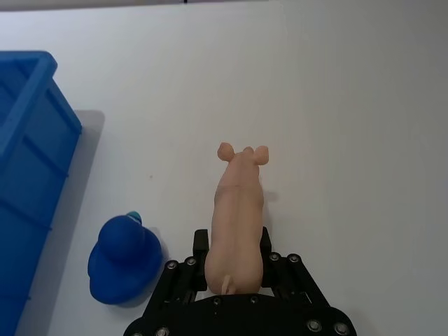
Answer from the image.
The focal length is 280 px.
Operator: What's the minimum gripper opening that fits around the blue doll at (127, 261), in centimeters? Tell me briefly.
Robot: It's about 4.4 centimetres across.
